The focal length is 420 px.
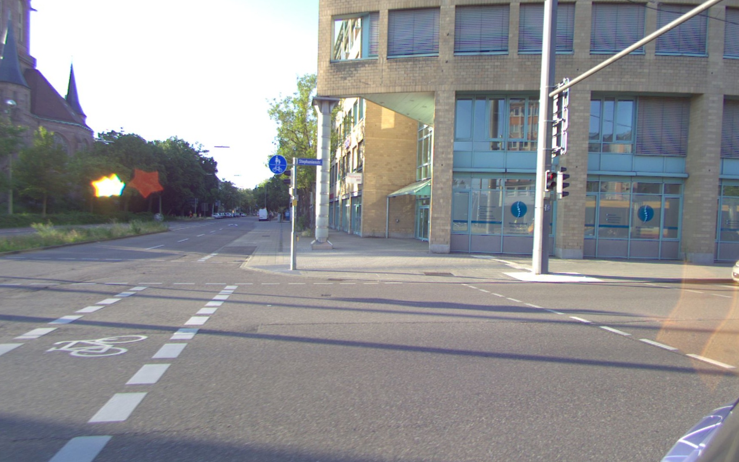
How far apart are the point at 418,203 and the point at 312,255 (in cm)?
1493

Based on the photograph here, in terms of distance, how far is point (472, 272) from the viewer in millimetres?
13416

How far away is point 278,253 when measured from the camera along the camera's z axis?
17578 millimetres

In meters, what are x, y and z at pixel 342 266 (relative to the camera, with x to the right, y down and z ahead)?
(-0.90, 1.12, 14.02)

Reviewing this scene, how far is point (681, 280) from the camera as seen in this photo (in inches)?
528

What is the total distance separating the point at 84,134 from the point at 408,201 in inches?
2848

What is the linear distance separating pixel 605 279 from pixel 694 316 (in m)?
5.65

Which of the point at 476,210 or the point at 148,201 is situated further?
the point at 148,201

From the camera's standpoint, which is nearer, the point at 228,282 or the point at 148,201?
the point at 228,282

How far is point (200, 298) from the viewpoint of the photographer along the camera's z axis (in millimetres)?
7626

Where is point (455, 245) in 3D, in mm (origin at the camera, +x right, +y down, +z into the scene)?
(3829, 643, 19220)

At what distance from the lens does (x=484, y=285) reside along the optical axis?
11.1m

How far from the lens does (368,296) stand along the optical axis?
860cm

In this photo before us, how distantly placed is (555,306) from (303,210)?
136ft

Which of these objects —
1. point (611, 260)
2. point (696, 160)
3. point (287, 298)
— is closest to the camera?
point (287, 298)

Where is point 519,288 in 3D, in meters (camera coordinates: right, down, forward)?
(3.79, 1.39, 10.89)

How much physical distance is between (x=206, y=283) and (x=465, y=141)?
1555 centimetres

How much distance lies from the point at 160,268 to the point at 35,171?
42028 mm

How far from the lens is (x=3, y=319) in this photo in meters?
5.58

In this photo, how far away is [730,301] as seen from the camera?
9.55 metres

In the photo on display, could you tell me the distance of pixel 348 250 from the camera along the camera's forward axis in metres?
18.8

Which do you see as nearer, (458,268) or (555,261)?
(458,268)

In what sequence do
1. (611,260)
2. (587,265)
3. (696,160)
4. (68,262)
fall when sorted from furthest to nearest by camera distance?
1. (696,160)
2. (611,260)
3. (587,265)
4. (68,262)
